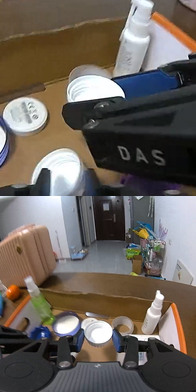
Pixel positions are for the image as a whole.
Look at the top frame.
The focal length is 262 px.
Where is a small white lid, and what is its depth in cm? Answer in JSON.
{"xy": [25, 116], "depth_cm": 23.3}
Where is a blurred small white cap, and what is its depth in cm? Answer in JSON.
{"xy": [61, 179], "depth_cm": 15.2}
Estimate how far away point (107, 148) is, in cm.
9.9
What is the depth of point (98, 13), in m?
0.398
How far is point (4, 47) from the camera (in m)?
0.216
